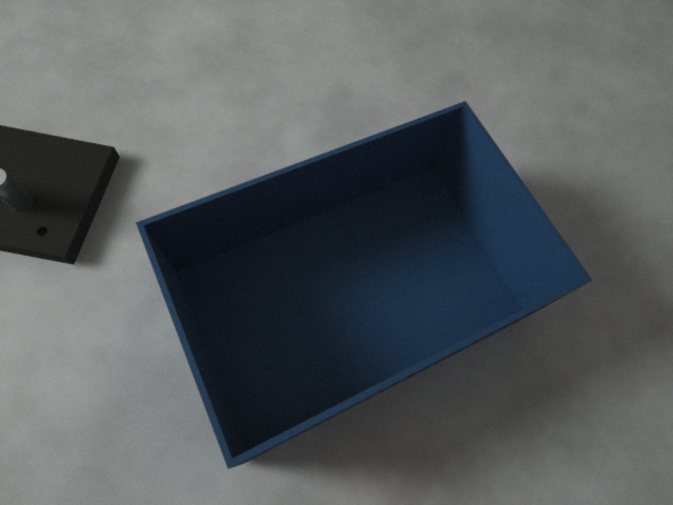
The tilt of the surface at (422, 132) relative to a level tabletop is 90 degrees.
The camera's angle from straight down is 23 degrees.
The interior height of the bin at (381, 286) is 7 cm.
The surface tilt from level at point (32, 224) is 1 degree.
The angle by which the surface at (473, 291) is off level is 0 degrees.
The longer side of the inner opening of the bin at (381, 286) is 19 cm.
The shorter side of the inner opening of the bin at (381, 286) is 12 cm.
